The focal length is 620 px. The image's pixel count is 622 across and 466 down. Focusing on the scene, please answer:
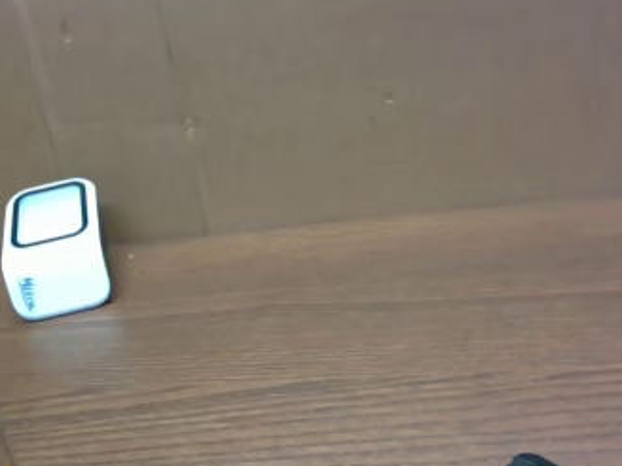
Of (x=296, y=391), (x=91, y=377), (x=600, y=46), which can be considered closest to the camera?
(x=296, y=391)

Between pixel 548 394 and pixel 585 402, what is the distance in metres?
0.018

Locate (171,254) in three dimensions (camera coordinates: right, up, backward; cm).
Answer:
(-14.3, -2.2, -61.6)

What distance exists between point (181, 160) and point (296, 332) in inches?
9.85

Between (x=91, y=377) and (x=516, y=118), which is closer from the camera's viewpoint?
(x=91, y=377)

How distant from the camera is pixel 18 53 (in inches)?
22.87

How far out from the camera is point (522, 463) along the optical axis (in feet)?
0.312

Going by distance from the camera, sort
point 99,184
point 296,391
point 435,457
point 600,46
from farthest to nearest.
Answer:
point 99,184, point 600,46, point 296,391, point 435,457

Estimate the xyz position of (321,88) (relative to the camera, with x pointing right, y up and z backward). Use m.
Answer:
(0.007, 0.134, -0.584)

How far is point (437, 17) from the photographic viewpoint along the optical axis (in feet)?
1.815

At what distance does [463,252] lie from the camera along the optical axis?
544mm

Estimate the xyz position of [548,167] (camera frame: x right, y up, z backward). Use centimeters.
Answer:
(21.2, 5.9, -60.6)

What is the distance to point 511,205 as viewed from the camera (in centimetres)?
62.0

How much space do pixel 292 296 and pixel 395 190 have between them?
0.173 metres

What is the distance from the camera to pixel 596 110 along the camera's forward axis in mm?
582

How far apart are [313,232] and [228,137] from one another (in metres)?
0.126

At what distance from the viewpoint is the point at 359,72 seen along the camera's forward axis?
0.576 m

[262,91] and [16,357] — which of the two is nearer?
[16,357]

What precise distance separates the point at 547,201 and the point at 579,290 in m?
0.164

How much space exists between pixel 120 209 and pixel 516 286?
1.307 feet

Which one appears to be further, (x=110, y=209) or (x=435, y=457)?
(x=110, y=209)

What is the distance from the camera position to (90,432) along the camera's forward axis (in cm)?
37.6

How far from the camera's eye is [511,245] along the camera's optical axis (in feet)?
1.798
